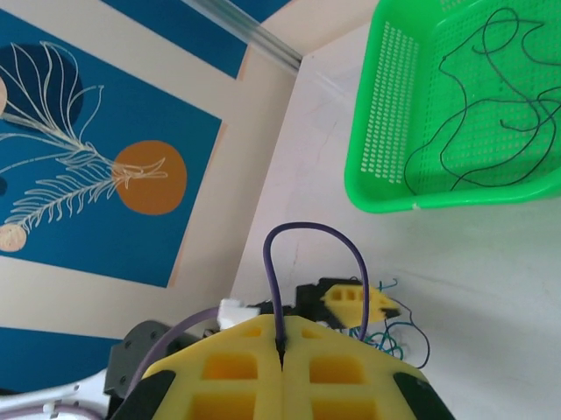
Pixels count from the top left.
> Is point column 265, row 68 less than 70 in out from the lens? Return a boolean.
True
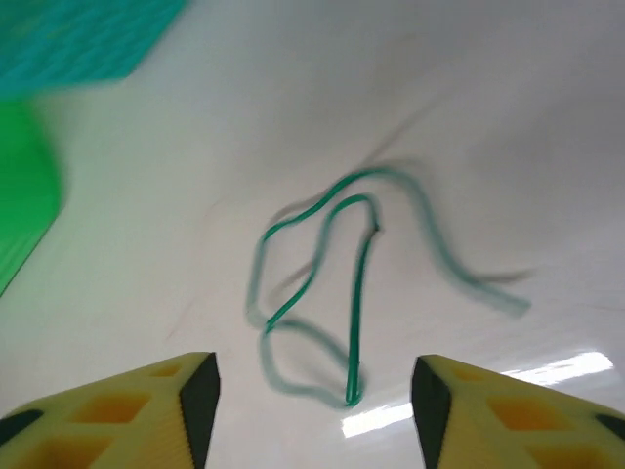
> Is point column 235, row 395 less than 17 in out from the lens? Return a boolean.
True
